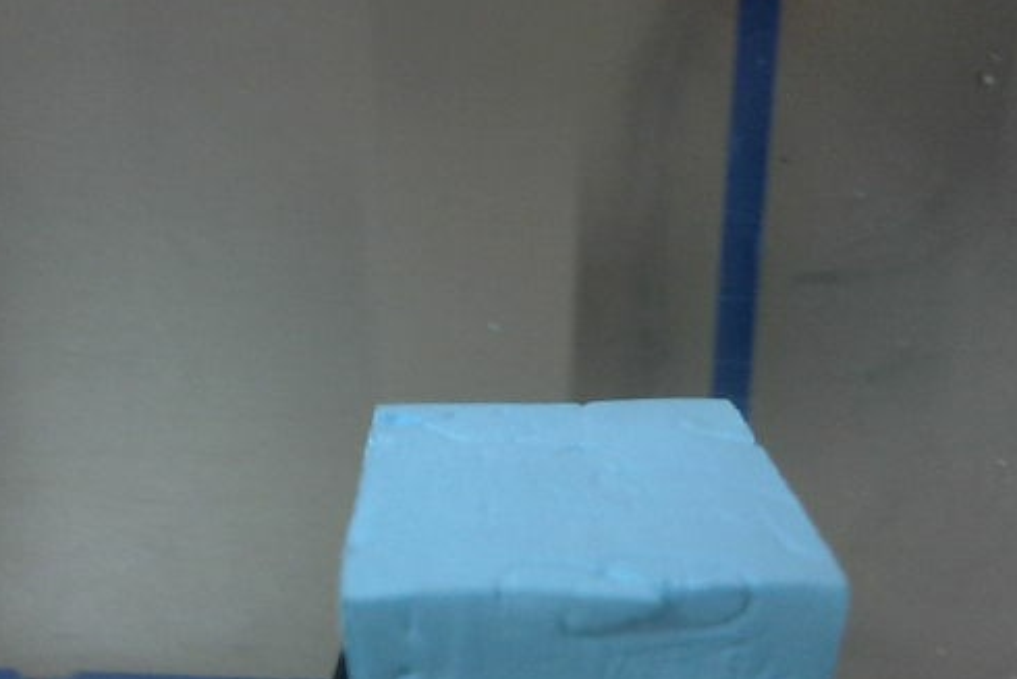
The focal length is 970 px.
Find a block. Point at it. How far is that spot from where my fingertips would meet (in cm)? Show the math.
Where the fingertips would meet: at (563, 673), depth ≈ 16.0 cm
Block: at (596, 596), depth ≈ 11.2 cm
Forward = object depth - fingertip depth = 11.2 - 16.0 = -4.8 cm
Right of the fingertips ≈ 0.0 cm
Down from the fingertips ≈ -2.6 cm
Distance = √(forward² + right² + down²) = √((-4.8)² + 0.0² + (-2.6)²) = 5.5 cm
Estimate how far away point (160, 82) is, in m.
0.22
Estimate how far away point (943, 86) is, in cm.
22.3
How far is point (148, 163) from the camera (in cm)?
22.7
